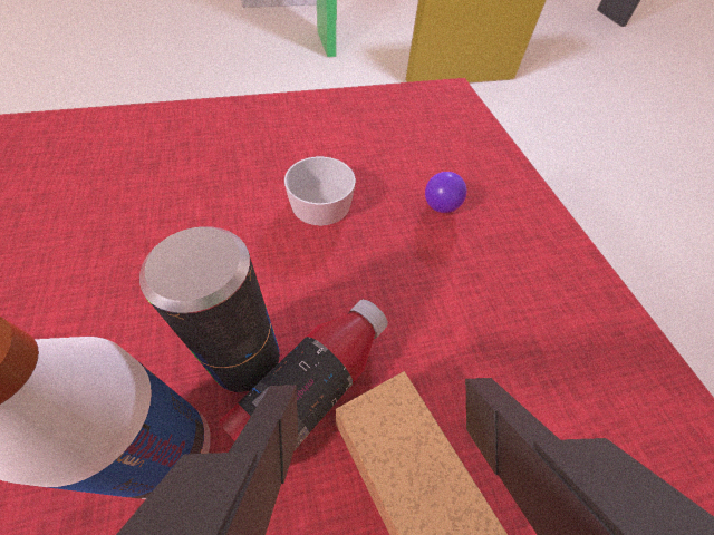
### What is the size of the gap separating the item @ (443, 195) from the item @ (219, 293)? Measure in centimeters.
20.6

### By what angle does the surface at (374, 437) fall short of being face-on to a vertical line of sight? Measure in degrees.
0

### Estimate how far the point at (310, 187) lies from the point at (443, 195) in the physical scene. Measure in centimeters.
14.4

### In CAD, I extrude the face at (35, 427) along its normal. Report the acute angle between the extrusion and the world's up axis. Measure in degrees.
64

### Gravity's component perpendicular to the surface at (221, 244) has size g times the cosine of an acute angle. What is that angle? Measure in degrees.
0

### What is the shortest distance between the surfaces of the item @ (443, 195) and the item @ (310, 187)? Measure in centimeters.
7.5

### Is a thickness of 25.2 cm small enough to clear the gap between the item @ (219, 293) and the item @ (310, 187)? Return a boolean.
False

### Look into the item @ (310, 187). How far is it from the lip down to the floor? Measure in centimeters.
3.1

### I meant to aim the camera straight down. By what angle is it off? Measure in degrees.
35

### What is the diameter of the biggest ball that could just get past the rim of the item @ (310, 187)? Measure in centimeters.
6.8

